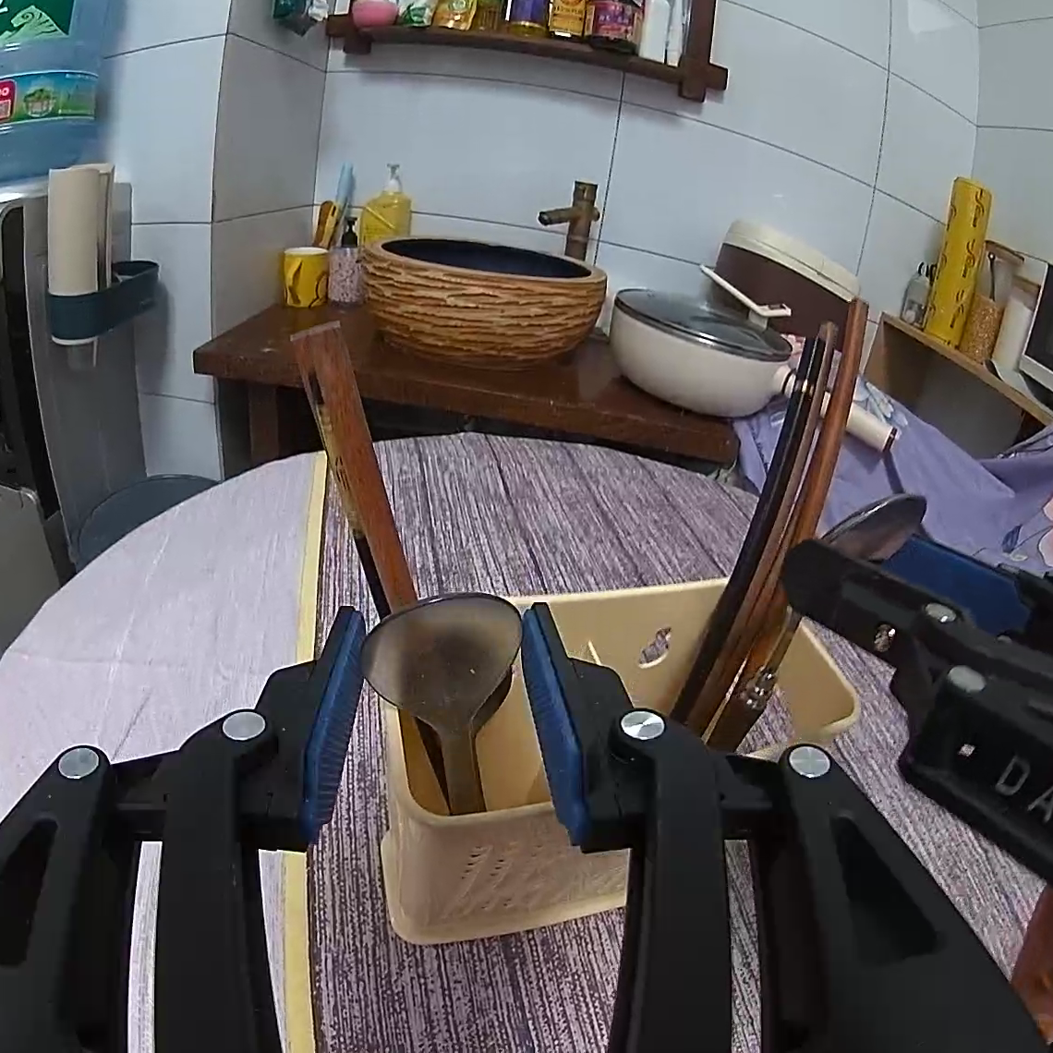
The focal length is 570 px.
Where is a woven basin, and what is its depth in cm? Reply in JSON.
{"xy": [483, 295], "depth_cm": 70.2}
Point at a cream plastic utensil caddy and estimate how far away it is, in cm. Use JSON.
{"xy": [519, 866], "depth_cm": 13.1}
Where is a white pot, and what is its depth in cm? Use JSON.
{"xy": [703, 350], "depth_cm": 66.9}
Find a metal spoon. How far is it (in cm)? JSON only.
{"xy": [439, 666], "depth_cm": 11.7}
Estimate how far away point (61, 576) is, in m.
0.744
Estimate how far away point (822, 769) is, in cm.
6.1
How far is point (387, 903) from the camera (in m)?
0.200
